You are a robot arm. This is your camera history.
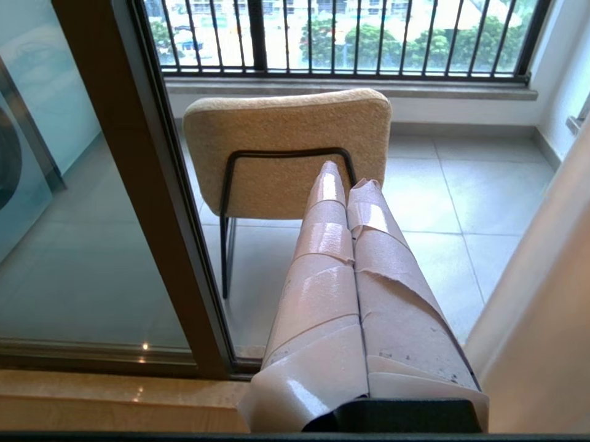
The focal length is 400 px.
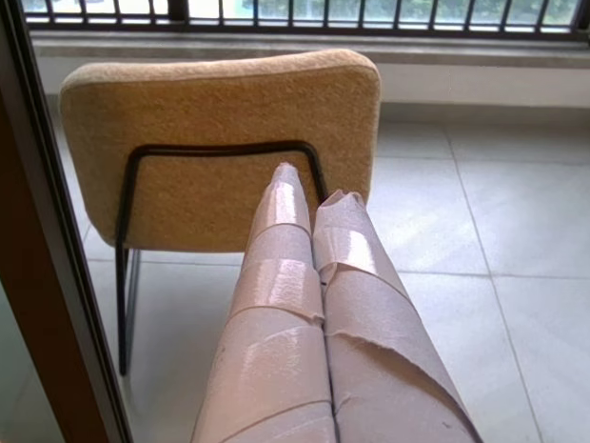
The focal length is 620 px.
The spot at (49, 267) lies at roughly 32.2 inches from the camera.
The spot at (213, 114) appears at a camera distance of 42.0 inches.
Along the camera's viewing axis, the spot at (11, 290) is 33.3 inches out.
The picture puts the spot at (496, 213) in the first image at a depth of 73.4 inches.
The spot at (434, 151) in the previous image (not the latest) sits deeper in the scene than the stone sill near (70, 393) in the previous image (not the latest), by 35.6 inches.
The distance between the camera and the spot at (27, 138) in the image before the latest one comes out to 29.1 inches.
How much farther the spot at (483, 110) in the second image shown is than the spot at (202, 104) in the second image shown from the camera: 54.9 inches.
